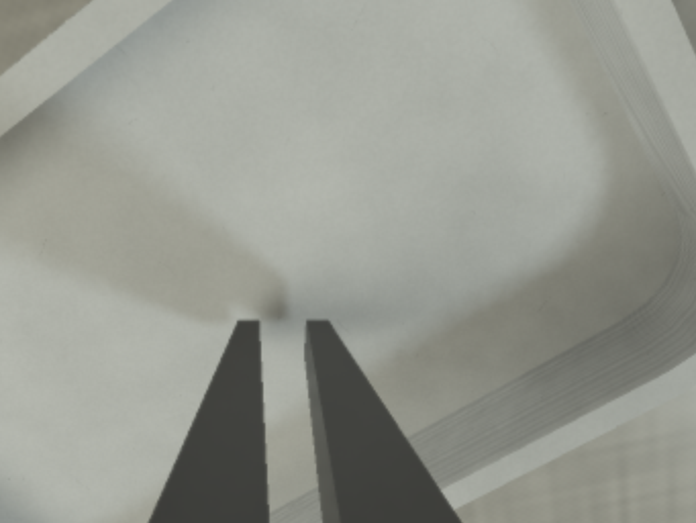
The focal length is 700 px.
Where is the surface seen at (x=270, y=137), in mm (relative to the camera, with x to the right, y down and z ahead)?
(-17, -26, 147)

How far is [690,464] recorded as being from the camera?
220mm

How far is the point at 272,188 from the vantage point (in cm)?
15.3

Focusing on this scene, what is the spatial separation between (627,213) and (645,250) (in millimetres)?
12

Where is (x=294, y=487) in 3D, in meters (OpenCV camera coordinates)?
(-0.015, 0.062, 0.197)

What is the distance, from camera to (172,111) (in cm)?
14.1

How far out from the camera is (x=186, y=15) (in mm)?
132

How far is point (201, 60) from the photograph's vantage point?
5.39 inches

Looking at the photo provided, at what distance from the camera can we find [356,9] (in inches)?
5.44

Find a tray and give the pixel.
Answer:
(282, 174)

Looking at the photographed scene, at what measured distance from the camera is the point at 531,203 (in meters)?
0.166

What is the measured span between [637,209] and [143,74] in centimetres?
11.5

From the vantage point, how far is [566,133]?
0.159 m
